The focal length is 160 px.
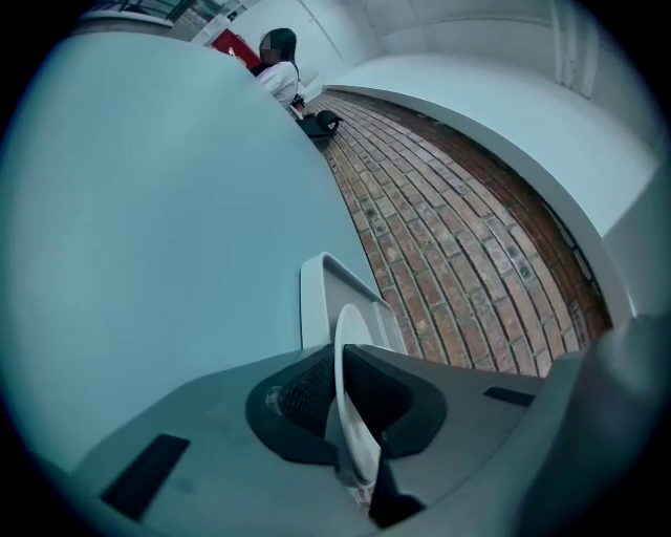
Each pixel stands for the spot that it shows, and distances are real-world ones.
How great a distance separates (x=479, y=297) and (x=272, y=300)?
1.670 feet

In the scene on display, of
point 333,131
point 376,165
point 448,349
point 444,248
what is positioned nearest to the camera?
point 448,349

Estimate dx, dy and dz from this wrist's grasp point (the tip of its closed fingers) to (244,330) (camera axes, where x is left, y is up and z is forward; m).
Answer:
(0.071, 0.011, -0.016)

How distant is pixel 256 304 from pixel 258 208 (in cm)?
11.0

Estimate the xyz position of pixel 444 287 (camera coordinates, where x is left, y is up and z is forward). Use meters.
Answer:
(-0.311, -0.058, 0.414)

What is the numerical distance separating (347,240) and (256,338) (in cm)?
36.9

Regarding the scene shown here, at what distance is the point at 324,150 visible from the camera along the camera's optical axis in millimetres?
1011

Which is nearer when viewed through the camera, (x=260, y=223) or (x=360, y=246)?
(x=260, y=223)

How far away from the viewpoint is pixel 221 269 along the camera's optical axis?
3.87 inches

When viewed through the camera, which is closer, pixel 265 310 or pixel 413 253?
pixel 265 310

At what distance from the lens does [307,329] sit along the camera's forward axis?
0.415ft

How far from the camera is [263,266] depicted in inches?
5.32

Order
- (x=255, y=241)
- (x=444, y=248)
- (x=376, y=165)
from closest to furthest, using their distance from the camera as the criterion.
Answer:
1. (x=255, y=241)
2. (x=444, y=248)
3. (x=376, y=165)

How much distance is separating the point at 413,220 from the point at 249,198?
1.751 feet

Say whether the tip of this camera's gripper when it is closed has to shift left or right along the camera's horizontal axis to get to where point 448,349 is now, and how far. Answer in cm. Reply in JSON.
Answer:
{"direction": "right", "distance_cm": 29.2}

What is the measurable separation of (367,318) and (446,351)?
30.5 cm

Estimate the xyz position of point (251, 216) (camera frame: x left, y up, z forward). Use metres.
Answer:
(0.088, 0.052, 0.145)

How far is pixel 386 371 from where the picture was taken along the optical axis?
0.065 m

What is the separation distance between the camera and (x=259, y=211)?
15.9 cm

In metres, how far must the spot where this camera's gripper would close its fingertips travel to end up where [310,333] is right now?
0.034

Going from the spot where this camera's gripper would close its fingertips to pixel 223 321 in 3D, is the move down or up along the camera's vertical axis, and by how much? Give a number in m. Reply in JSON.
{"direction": "up", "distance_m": 0.020}

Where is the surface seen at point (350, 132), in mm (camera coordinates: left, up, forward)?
(-94, 993, 953)

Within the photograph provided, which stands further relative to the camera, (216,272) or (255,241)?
(255,241)

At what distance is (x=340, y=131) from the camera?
103.2 cm

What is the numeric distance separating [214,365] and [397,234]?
1.896 feet

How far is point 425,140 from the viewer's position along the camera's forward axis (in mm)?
620

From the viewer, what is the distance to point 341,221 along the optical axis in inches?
18.79
